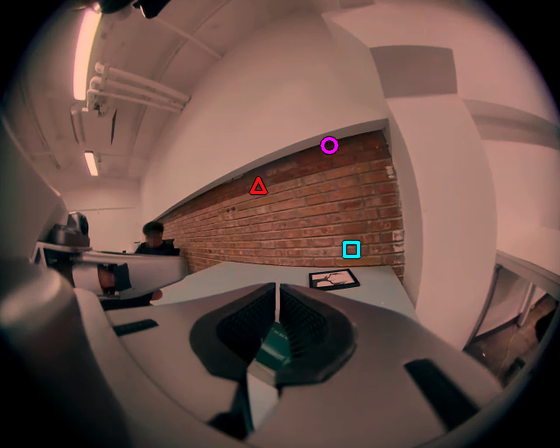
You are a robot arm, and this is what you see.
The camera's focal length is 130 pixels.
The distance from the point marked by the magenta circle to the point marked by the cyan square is 0.568 m.
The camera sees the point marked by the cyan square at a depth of 0.631 m.
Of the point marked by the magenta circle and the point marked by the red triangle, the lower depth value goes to the point marked by the magenta circle.
